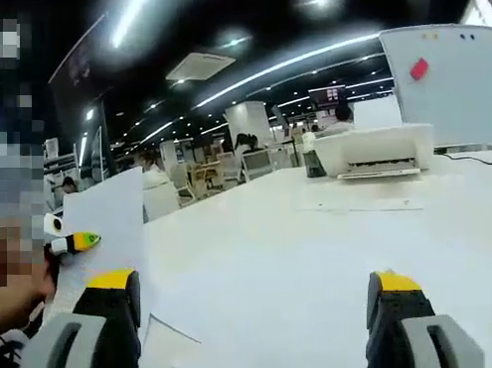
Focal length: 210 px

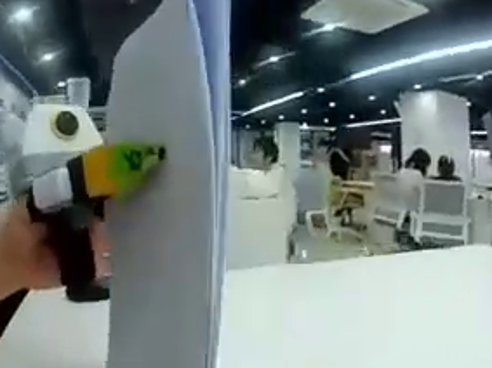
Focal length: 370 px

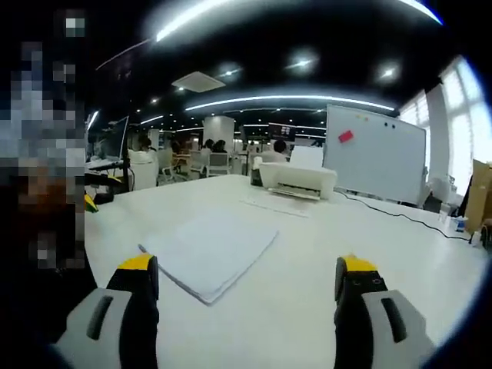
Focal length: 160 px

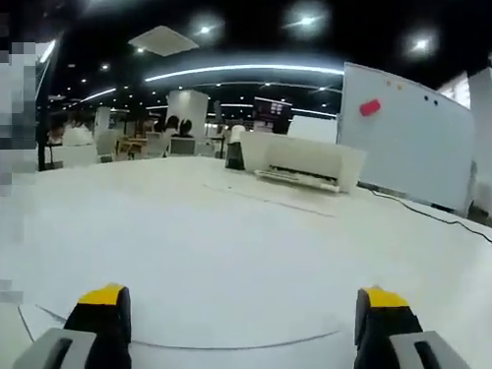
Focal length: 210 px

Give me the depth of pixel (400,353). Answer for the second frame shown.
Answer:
14.0 inches
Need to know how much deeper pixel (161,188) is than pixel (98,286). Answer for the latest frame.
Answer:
11.1 inches
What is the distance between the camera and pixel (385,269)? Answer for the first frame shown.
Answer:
7.4 inches
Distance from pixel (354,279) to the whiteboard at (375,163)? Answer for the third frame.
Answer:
46.0 inches
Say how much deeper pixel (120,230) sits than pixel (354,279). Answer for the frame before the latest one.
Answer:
9.8 inches
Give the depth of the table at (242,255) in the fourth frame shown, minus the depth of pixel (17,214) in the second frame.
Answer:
-1.9 inches
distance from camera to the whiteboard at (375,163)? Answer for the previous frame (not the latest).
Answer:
33.8 inches
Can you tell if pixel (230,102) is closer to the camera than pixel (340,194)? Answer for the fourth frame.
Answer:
no
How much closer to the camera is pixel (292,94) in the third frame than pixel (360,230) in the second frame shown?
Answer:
30.3 inches
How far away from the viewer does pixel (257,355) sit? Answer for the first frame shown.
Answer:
5.2 inches
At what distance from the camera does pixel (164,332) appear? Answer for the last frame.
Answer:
3.4 inches
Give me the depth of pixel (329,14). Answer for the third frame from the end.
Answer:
128.2 inches
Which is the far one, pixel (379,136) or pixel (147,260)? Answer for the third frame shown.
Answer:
pixel (379,136)
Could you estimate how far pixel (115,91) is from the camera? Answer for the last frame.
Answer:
177.1 inches
